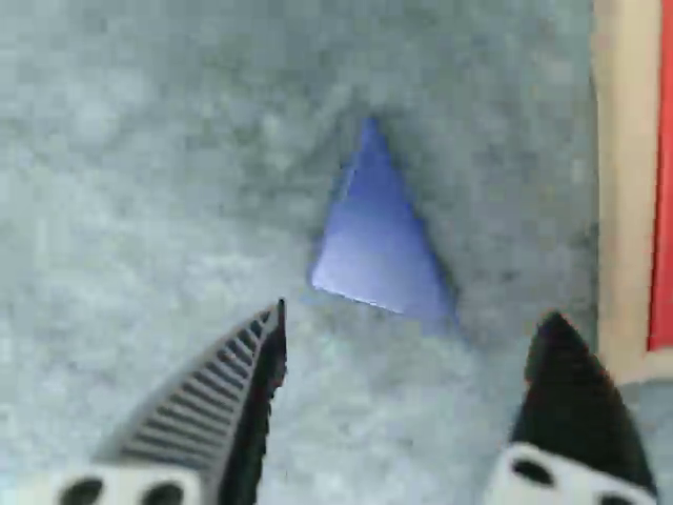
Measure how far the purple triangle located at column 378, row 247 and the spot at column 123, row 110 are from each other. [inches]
3.0 in

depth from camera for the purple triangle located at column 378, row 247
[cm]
13.4 cm

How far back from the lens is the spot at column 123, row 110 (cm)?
12.4 cm

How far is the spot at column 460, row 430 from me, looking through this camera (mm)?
166 mm

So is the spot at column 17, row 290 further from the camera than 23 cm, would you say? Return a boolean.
false

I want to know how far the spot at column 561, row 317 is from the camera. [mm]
117 mm

